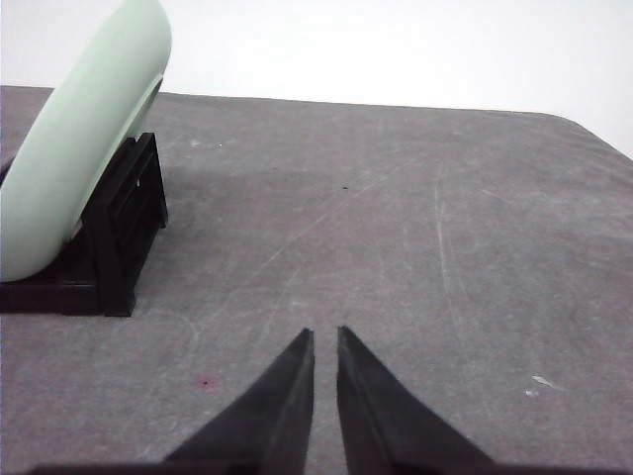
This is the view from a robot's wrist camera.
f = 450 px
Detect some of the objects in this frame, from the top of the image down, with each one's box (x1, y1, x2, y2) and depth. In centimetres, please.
- light green plate: [0, 0, 171, 282], 21.1 cm
- black rack: [0, 134, 167, 317], 26.8 cm

